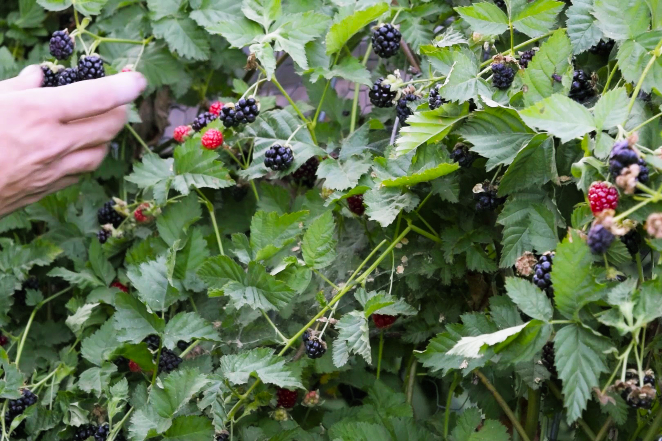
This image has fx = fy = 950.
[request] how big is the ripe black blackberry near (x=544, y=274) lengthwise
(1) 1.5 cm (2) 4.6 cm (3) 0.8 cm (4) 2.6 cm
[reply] (4) 2.6 cm
